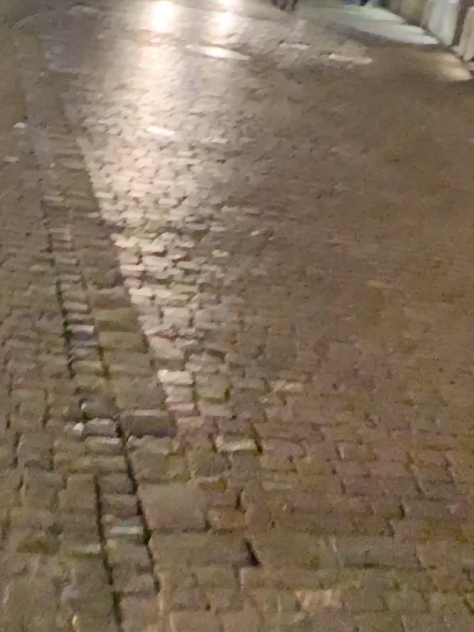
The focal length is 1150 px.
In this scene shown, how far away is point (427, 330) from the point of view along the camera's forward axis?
4.42 meters

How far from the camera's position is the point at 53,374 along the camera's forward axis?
11.2ft

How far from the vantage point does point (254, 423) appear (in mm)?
3347

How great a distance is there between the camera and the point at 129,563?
2.52 metres

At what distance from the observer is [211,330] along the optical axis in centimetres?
402

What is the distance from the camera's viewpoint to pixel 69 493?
2763 mm

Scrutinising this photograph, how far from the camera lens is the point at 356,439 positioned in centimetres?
336

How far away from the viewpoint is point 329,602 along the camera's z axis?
2.50m

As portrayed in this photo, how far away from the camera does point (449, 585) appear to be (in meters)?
2.65
